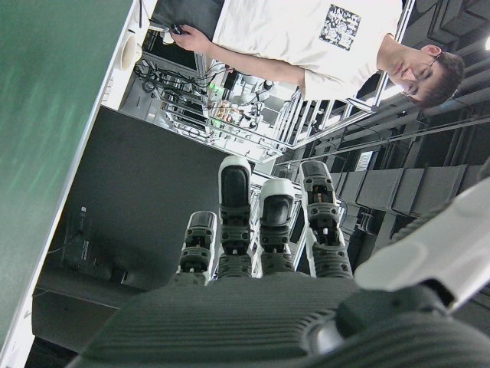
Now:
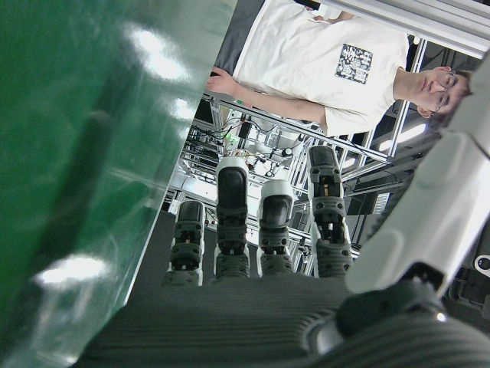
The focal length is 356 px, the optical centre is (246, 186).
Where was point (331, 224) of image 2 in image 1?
moved
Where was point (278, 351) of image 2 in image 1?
moved
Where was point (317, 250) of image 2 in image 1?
moved
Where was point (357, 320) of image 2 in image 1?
on the gripper
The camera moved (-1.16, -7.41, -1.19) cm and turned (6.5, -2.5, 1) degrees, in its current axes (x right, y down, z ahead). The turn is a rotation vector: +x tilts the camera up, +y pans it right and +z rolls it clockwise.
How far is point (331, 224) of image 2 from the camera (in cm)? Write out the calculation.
Match in image 1: it moved, so can't triangulate
Estimated depth ≈ 19.7 cm
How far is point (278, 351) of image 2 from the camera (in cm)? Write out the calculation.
Match in image 1: it moved, so can't triangulate
Estimated depth ≈ 9.9 cm
